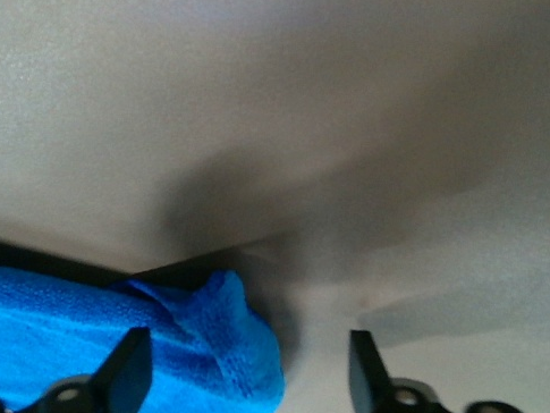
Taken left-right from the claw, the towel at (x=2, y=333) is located 5.5 inches to the left.
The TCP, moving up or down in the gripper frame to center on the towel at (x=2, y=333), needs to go 1.1 inches down.
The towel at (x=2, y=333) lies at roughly 9.3 inches from the camera.
